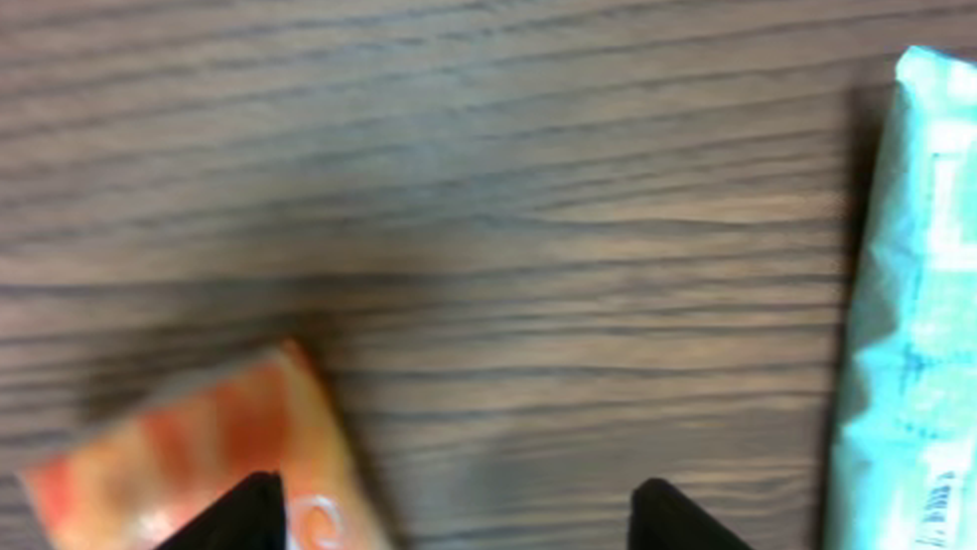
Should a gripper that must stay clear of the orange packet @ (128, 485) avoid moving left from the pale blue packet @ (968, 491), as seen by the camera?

Yes

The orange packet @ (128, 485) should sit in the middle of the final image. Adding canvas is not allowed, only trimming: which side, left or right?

Right

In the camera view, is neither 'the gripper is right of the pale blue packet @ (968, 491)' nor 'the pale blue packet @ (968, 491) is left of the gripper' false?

No

